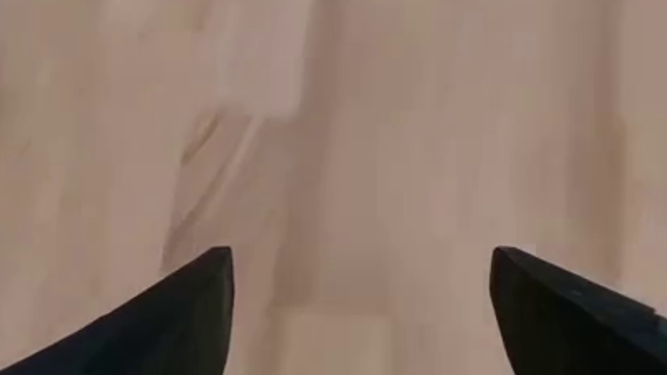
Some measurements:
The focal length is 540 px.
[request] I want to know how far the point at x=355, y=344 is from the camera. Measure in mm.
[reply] 213mm.
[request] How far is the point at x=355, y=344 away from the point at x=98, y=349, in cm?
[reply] 16.1cm.
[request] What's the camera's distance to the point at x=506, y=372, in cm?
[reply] 21.4cm.
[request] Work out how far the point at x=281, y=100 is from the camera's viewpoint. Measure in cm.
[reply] 23.0cm.
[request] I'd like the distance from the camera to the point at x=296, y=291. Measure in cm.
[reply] 21.6cm.
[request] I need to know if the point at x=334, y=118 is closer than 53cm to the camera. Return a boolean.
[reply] True
